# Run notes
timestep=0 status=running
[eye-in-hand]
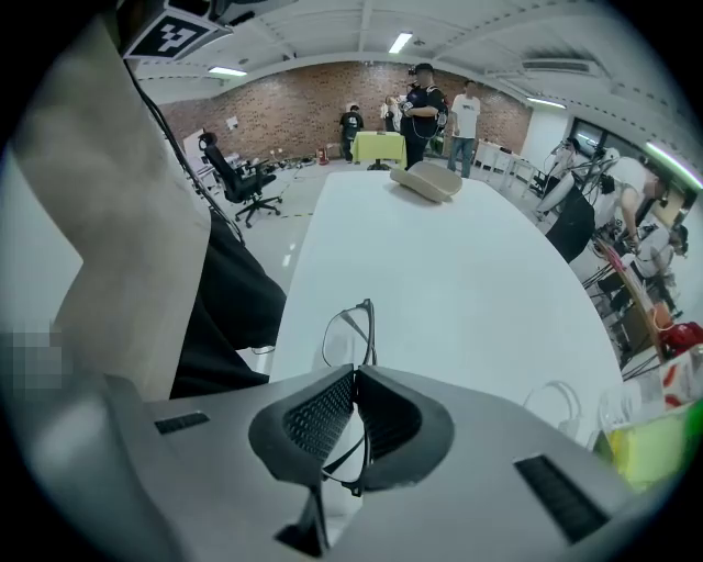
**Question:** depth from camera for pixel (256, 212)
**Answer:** Maybe 198cm.

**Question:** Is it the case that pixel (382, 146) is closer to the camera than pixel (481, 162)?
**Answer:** yes

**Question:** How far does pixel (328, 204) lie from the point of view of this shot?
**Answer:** Maybe 36cm.

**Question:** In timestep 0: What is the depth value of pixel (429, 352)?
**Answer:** Pixel (429, 352) sits about 16cm away.

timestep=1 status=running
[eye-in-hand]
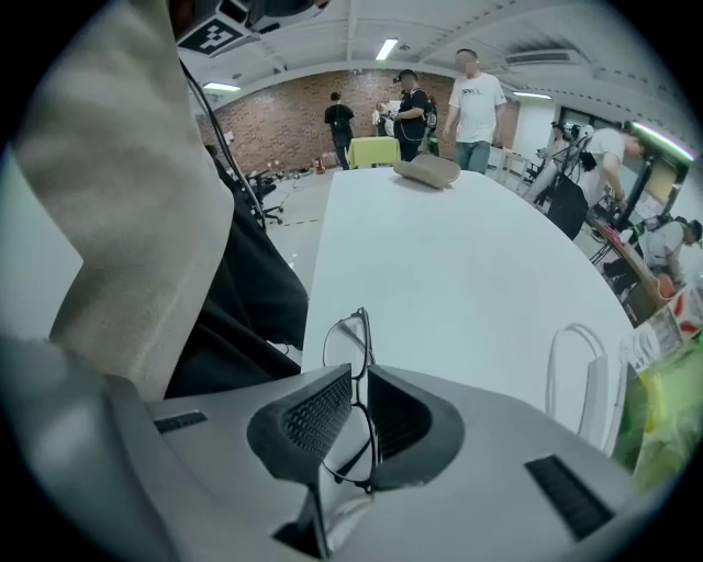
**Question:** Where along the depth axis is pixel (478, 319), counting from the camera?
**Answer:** Estimated at 16cm.

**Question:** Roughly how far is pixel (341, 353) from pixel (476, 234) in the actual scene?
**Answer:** My estimate is 29cm.

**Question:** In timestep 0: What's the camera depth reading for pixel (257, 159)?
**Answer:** That's 361cm.

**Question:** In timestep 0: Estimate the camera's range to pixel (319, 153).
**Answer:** That's 314cm.

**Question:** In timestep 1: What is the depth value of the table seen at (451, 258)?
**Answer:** It's 22cm away.

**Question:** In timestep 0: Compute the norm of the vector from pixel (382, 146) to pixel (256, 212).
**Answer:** About 189cm, straight-line.

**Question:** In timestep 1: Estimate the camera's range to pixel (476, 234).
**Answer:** About 25cm from the camera.

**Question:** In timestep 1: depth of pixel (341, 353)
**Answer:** Maybe 15cm.

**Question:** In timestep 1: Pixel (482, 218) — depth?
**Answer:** Looks like 28cm.

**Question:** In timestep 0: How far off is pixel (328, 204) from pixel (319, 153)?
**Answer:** I get 398cm.

